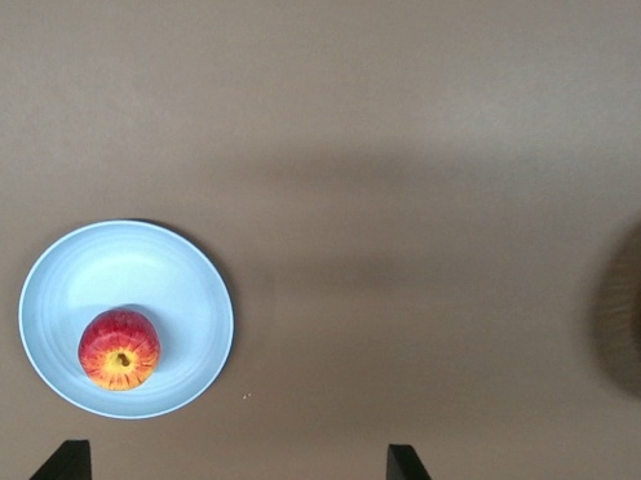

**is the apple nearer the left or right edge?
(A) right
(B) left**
B

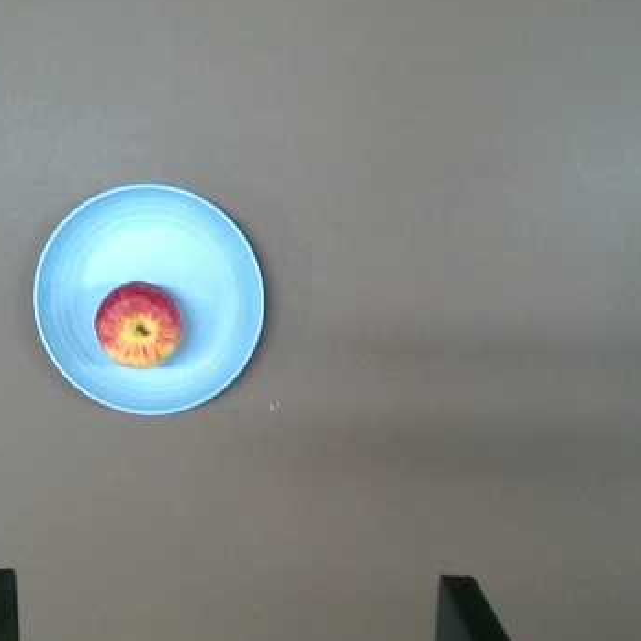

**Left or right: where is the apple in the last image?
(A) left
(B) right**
A

